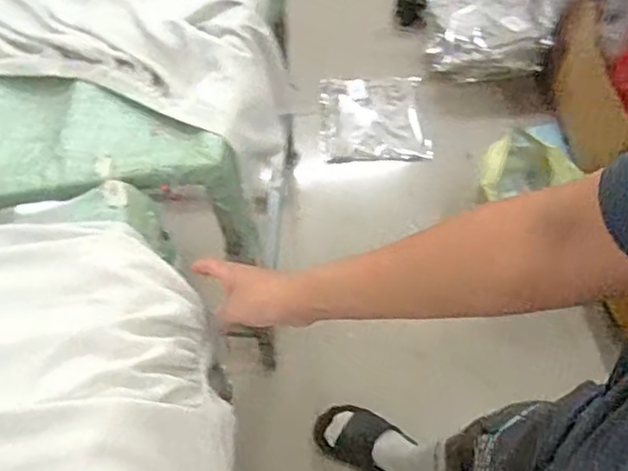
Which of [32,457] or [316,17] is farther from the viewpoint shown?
[316,17]

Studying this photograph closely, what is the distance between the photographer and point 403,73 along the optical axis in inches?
67.88

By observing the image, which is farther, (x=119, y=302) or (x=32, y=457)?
(x=119, y=302)

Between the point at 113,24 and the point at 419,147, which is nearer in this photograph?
the point at 113,24

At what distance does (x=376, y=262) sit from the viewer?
0.47 meters

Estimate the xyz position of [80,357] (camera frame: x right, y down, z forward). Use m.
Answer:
(-0.213, 0.111, 0.562)

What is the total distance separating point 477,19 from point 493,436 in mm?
1280

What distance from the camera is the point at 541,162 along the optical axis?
1318 millimetres

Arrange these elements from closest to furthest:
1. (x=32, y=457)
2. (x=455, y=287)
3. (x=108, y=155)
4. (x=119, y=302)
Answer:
(x=455, y=287) → (x=32, y=457) → (x=119, y=302) → (x=108, y=155)

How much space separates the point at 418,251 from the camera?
1.473 feet

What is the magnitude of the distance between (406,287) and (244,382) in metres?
0.91

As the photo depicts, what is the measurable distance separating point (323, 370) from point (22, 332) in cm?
82.0

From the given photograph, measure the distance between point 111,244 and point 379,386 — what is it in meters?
0.84

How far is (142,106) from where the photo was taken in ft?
2.61

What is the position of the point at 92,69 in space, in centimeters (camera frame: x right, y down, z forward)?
(-30.0, -22.5, 83.5)

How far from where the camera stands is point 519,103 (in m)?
1.74

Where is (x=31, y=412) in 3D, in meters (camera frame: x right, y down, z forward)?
(-0.247, 0.155, 0.537)

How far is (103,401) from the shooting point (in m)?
0.54

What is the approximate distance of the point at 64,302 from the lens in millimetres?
596

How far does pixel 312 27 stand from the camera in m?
1.75

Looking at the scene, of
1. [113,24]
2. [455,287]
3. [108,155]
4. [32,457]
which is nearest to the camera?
[455,287]

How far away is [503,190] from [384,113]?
46.1 cm

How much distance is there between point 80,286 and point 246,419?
2.575ft
